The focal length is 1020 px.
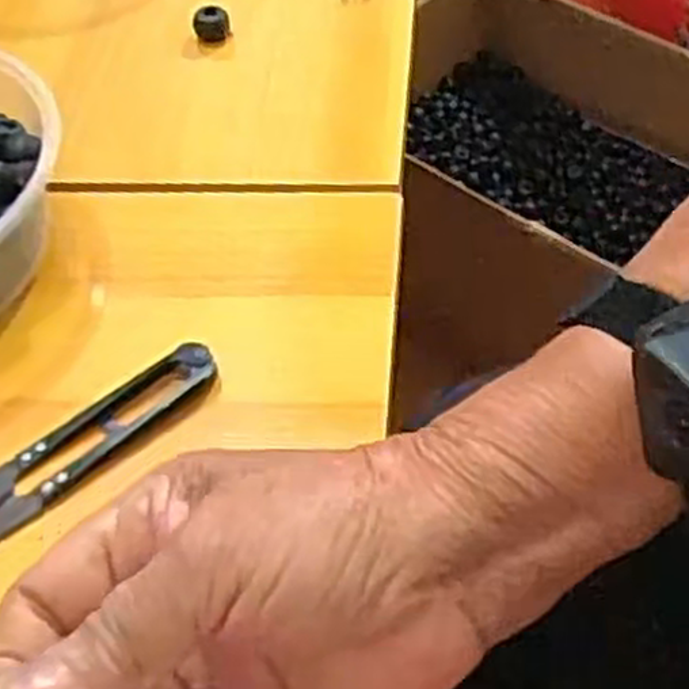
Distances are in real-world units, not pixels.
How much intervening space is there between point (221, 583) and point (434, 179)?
55.2cm

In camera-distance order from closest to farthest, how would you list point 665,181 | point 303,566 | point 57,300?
point 303,566, point 57,300, point 665,181

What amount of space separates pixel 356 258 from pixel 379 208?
0.03 meters

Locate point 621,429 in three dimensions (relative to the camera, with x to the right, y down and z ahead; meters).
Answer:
(0.072, 0.022, 0.260)

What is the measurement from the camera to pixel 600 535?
26.7 centimetres

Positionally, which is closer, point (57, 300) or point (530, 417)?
point (530, 417)

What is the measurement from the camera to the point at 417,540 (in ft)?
0.83

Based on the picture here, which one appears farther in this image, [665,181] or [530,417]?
[665,181]

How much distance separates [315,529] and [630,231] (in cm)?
74.1

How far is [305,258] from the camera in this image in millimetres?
410

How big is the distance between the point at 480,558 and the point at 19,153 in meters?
0.24

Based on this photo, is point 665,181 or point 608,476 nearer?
point 608,476

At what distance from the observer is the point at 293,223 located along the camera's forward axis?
41.9 cm

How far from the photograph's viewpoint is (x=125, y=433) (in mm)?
366

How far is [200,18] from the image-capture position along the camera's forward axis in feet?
1.60

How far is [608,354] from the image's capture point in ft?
0.88

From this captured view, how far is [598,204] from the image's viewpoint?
939 millimetres

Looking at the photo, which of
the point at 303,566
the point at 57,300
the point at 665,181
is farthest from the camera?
the point at 665,181

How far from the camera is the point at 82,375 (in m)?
0.39

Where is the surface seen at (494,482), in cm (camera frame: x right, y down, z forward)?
(3.8, 3.4, 25.7)

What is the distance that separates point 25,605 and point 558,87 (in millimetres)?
818

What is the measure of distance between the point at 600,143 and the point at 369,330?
650mm

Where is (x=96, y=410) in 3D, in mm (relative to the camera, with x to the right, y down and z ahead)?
(-83, 21, 373)
